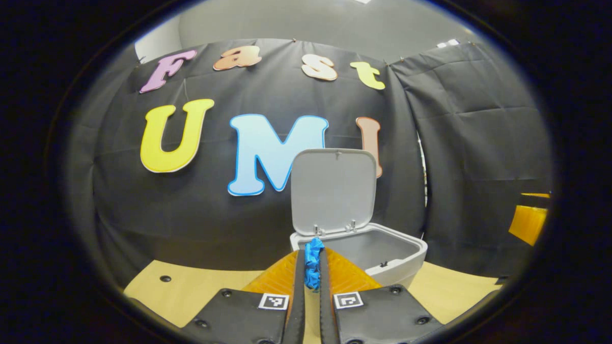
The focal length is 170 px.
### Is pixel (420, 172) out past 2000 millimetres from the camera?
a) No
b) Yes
a

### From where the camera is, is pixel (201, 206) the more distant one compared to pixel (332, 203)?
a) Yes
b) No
a

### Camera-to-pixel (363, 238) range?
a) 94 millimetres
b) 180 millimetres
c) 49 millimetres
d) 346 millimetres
d

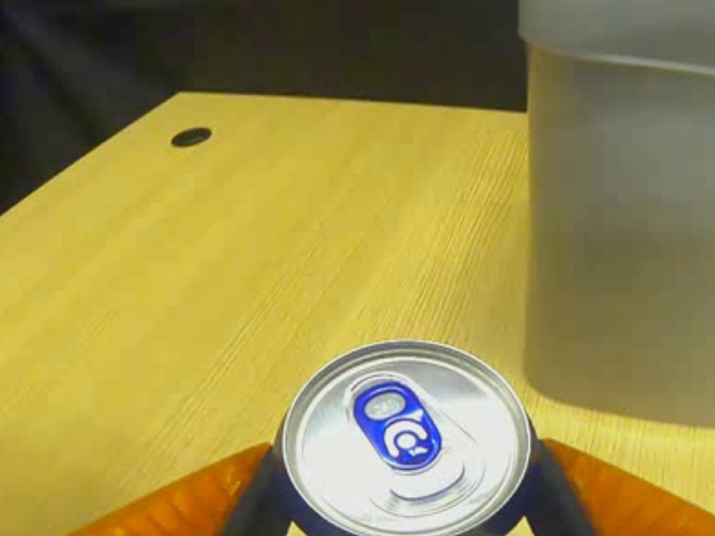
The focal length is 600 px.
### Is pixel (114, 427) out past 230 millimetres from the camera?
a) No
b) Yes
b

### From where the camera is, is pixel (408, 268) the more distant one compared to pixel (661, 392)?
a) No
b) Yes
b

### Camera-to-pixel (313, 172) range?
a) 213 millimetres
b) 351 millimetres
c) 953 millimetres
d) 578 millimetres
d

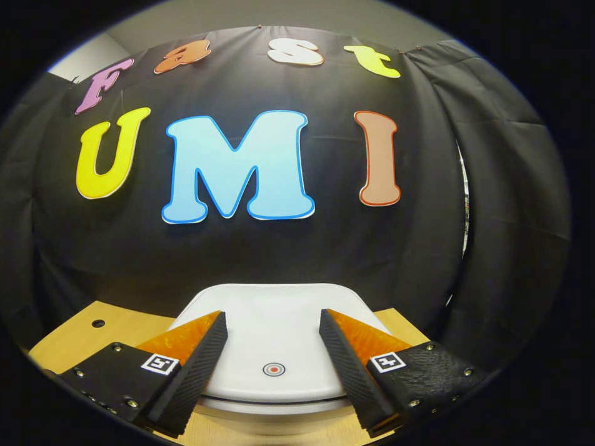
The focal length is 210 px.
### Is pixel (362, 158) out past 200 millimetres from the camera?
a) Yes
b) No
a

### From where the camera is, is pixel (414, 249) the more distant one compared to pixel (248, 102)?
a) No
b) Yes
b

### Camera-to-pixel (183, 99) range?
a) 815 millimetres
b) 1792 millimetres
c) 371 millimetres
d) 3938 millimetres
c

